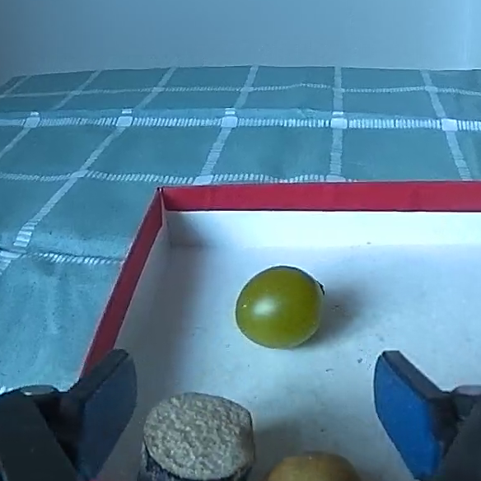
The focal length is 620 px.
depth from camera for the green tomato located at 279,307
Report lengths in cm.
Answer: 23.9 cm
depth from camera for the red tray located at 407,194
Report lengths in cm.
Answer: 31.5 cm
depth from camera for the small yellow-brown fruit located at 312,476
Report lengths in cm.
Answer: 16.5 cm
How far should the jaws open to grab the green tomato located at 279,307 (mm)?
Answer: 35 mm
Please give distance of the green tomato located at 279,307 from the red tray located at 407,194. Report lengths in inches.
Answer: 4.5 in
